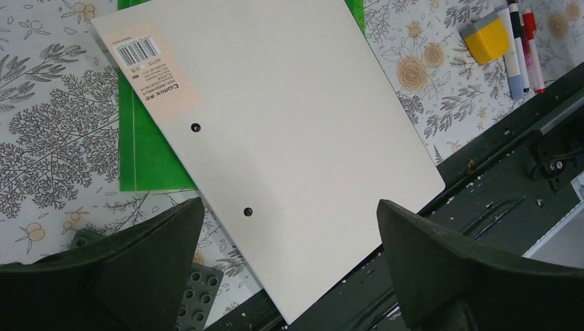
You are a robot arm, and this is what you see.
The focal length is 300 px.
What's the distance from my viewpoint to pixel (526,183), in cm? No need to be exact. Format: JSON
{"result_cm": 38}

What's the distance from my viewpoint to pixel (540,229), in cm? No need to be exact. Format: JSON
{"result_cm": 38}

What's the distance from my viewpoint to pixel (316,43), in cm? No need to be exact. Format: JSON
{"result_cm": 30}

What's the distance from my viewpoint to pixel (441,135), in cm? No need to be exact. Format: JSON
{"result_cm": 35}

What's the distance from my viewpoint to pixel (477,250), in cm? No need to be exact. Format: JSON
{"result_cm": 8}

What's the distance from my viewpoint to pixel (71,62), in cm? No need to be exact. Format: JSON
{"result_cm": 25}

